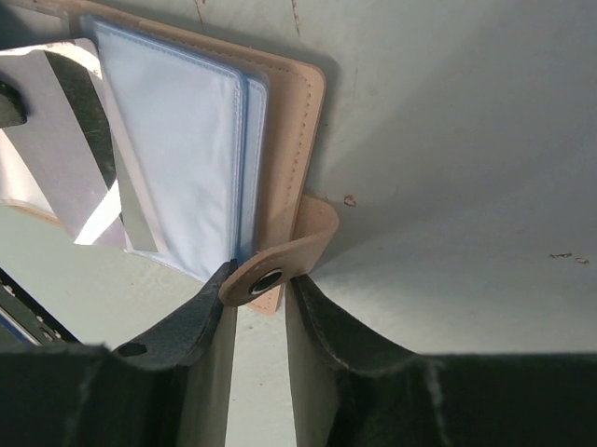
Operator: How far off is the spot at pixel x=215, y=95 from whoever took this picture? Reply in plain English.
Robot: From the lens, the spot at pixel x=215, y=95 is about 10.9 centimetres away.
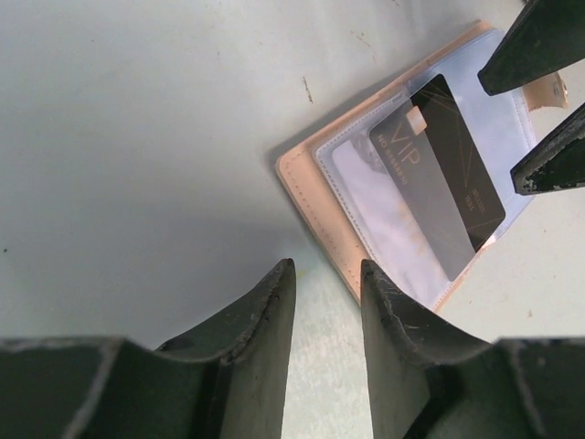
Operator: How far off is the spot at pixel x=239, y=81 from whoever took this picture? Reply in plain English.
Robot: From the lens, the spot at pixel x=239, y=81 is about 14.6 centimetres away.
